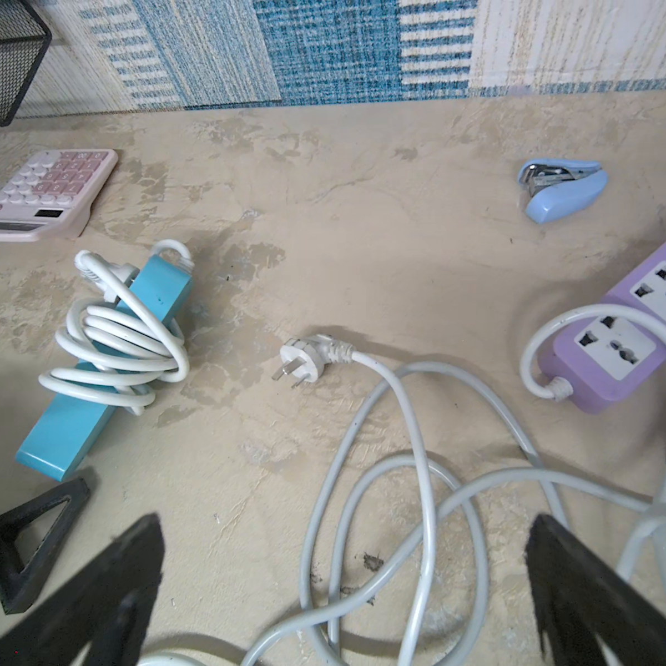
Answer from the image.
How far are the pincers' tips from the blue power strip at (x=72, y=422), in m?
0.252 m
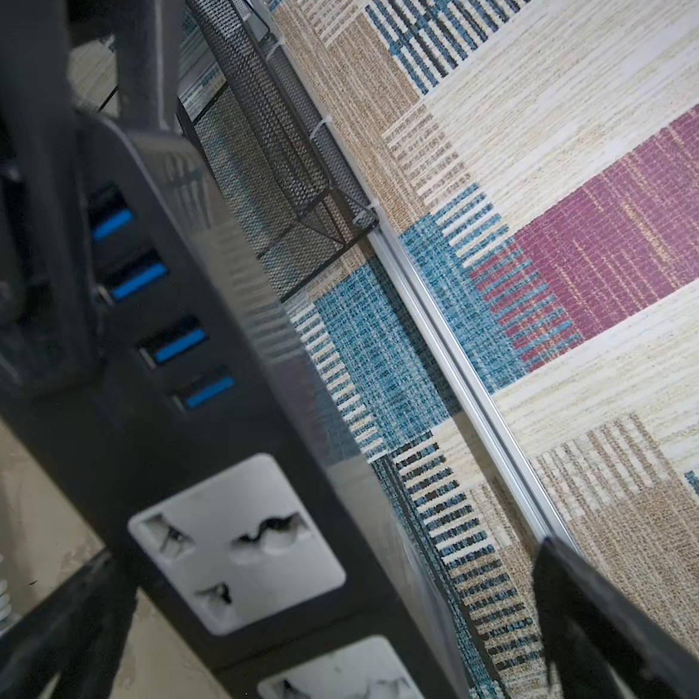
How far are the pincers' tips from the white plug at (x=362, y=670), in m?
0.020 m
